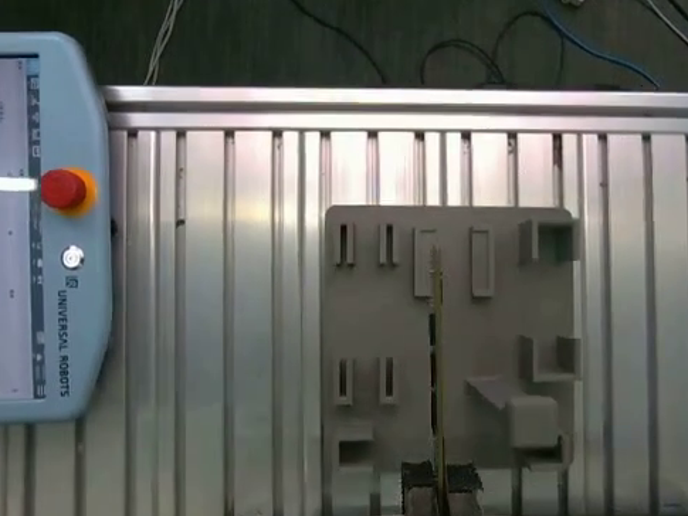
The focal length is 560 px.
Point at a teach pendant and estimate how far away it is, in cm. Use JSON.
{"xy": [7, 223], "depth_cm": 42.0}
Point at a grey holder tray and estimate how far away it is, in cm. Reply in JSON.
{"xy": [495, 323], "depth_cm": 46.6}
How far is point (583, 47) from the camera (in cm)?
135.6
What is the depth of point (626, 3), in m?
1.366
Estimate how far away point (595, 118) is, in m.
0.486
